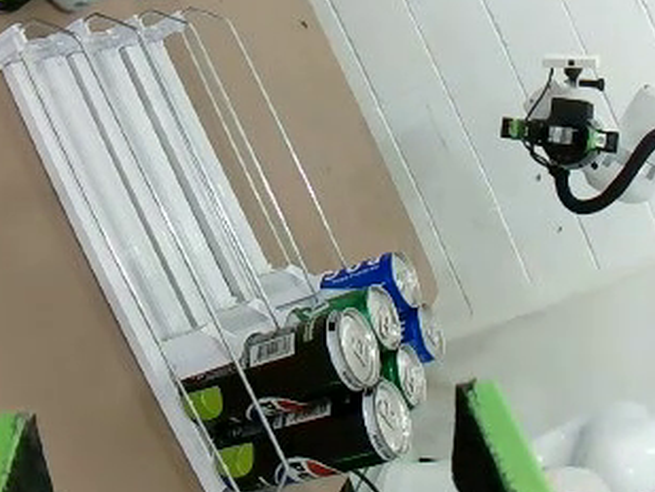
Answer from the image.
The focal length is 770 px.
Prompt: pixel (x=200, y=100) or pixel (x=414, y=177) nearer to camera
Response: pixel (x=200, y=100)

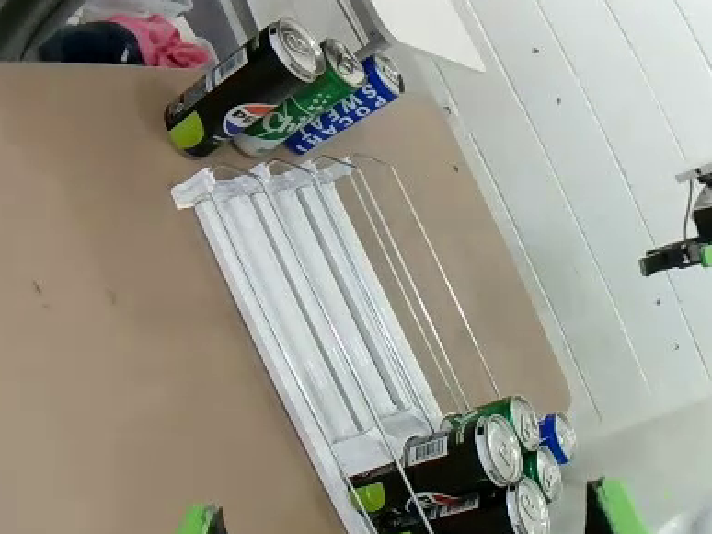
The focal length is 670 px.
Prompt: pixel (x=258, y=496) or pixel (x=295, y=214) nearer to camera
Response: pixel (x=258, y=496)

